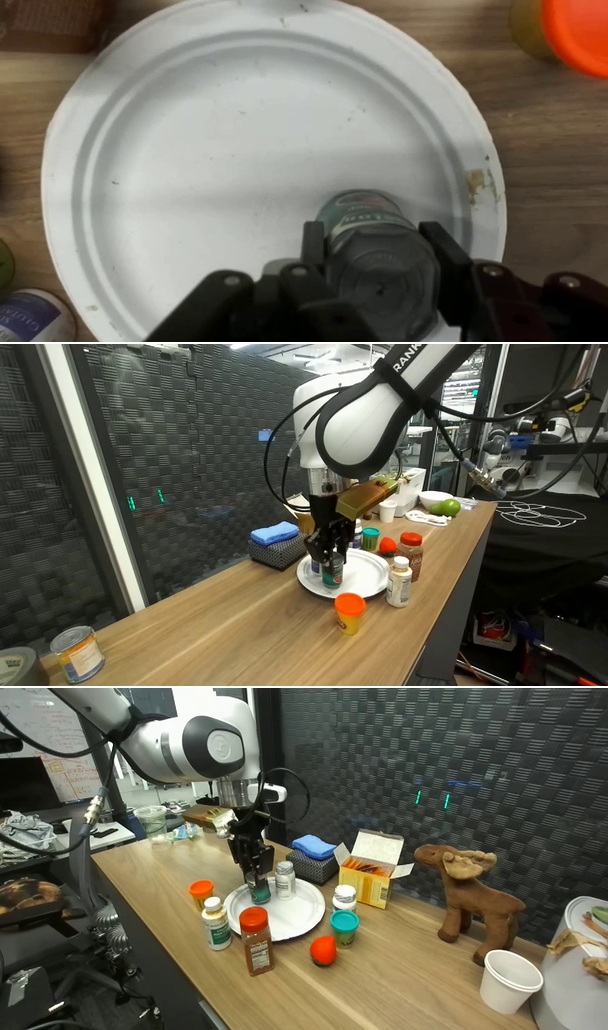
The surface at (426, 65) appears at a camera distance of 17.9 cm.
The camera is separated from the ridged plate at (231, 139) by 21.4 cm.
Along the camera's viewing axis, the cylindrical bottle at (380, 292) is 14.7 cm out.
